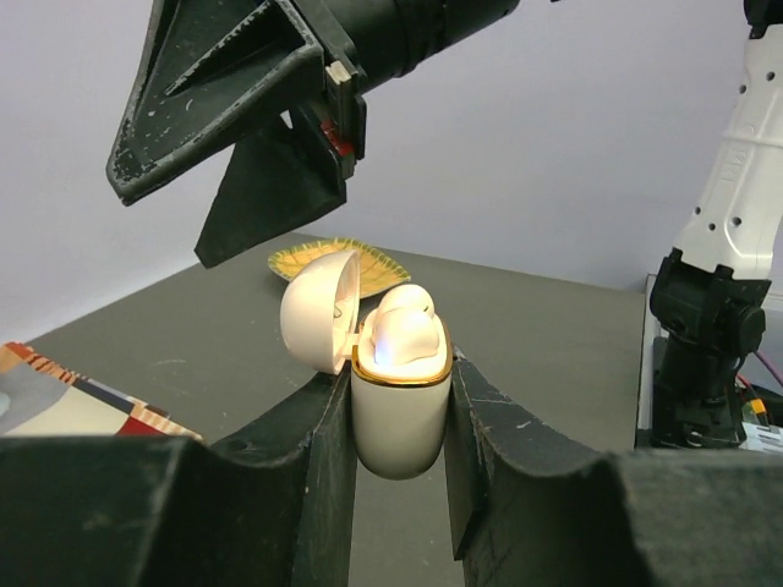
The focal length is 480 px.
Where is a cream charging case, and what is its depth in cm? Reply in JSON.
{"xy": [398, 402], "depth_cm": 10.0}
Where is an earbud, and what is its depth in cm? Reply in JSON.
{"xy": [406, 330], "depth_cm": 10.3}
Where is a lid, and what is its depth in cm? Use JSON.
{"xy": [319, 308], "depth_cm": 10.1}
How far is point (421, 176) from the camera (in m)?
0.859
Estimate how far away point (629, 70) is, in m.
0.657
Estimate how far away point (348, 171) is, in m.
0.242
